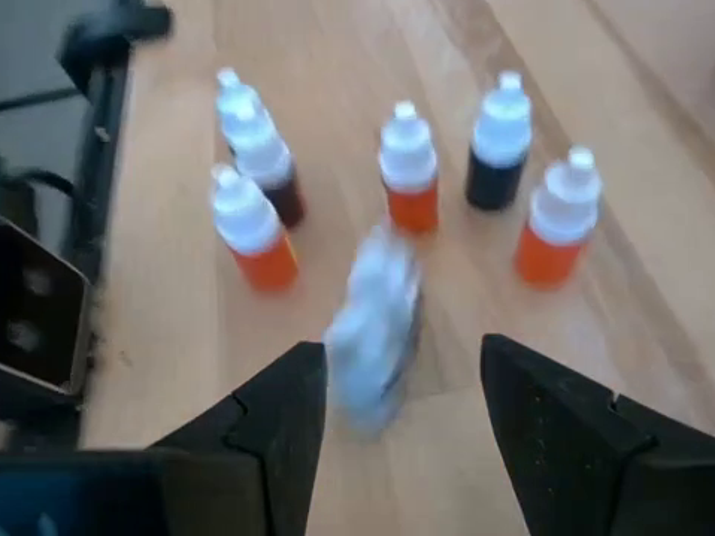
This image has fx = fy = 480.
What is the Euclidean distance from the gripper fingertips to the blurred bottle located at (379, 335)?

1.7 cm.

